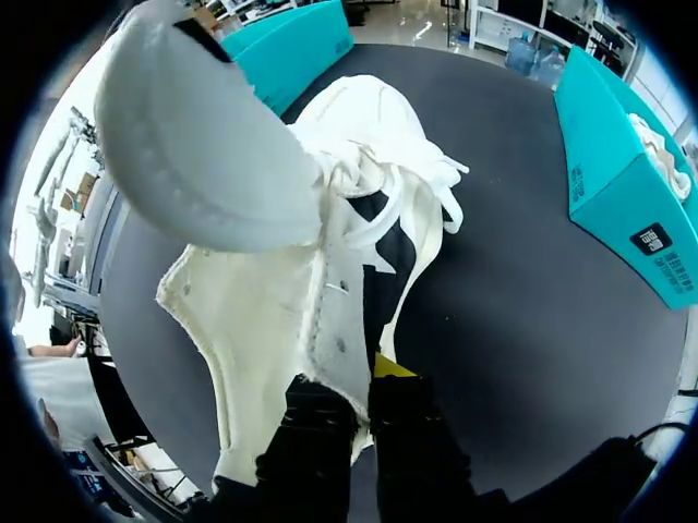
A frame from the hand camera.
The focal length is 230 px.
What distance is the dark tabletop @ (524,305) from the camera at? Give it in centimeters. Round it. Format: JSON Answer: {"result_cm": 18}
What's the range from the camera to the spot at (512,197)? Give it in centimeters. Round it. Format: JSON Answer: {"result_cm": 20}
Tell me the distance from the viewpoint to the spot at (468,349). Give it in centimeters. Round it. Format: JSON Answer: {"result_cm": 18}
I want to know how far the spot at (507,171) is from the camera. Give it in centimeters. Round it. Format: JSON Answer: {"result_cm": 21}
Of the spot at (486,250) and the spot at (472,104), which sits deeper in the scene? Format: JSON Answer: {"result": "spot at (472,104)"}
